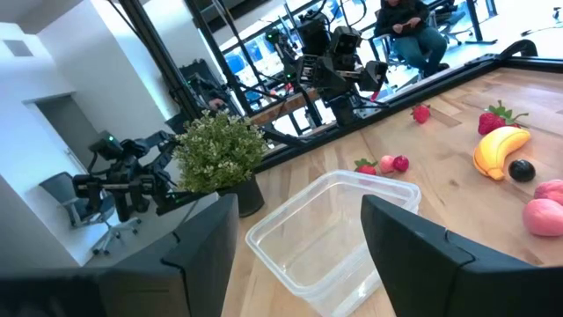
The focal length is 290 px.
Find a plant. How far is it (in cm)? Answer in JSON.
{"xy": [220, 150], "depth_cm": 50.3}
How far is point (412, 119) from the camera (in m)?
0.638
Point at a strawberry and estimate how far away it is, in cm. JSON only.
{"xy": [420, 110], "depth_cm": 60.0}
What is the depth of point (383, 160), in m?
0.483
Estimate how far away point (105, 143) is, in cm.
75.4
